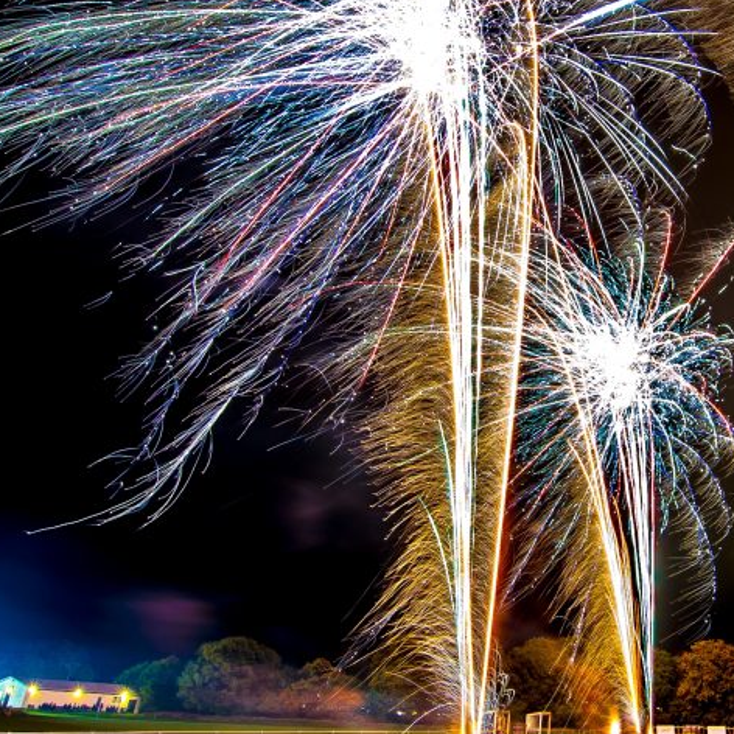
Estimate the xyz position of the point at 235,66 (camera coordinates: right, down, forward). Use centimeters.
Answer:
(-177, -408, 1114)

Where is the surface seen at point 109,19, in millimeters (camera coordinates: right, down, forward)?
(-3216, -4359, 10367)

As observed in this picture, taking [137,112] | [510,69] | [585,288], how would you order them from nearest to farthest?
[137,112] → [510,69] → [585,288]

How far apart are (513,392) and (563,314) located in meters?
2.07

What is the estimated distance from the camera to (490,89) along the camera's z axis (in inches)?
537

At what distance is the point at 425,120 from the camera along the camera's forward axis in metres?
13.8

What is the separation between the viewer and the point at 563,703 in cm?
7594

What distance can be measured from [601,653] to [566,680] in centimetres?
3944

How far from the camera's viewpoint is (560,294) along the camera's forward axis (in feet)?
58.9

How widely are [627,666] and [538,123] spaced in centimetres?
2760

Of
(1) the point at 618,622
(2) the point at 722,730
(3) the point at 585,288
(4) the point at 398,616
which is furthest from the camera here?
(2) the point at 722,730

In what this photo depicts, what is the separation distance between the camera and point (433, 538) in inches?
813

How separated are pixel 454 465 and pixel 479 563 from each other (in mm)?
3269

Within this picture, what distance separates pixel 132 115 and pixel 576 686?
70.9 metres

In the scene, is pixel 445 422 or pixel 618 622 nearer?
pixel 445 422

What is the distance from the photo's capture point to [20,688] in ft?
245

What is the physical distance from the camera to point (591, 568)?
2904cm

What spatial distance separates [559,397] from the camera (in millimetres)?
20057

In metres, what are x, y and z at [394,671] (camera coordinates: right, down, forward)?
(0.61, 6.45, 18.06)

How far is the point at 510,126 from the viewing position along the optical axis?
14.5 meters

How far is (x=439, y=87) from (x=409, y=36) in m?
1.29

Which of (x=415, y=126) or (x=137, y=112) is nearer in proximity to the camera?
(x=137, y=112)
